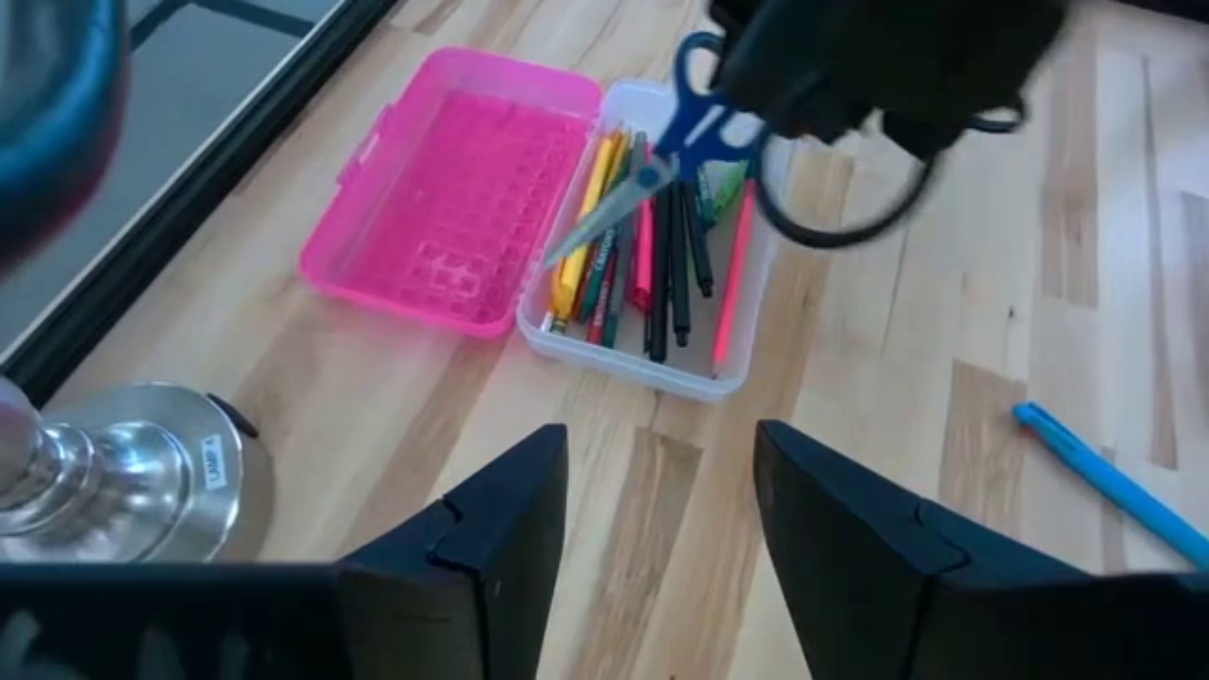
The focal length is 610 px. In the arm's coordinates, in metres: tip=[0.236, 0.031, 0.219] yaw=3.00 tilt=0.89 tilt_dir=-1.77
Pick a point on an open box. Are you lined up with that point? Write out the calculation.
Open box: at (652, 350)
Spot straight below the gripper: (597, 620)
Error right in the picture ≈ 0.030 m
Error up in the picture ≈ 0.146 m
Picture right, in the arm's axes = (cos(yaw), sin(yaw)) = (cos(3.00), sin(3.00)) = (-0.990, 0.141)
Picture up, in the arm's axes = (-sin(yaw), cos(yaw)) = (-0.141, -0.990)
Move = error right · picture right + error up · picture up = 0.030 · (-0.990, 0.141) + 0.146 · (-0.141, -0.990) = (-0.050, -0.140) m
Target = tip + move = (0.236, 0.031) + (-0.050, -0.140) = (0.186, -0.109) m
Distance to move = √((-0.050)² + (-0.140)²) = 0.149 m
Lined up (within 0.02 m)? 0.149 ≥ 0.02, so no
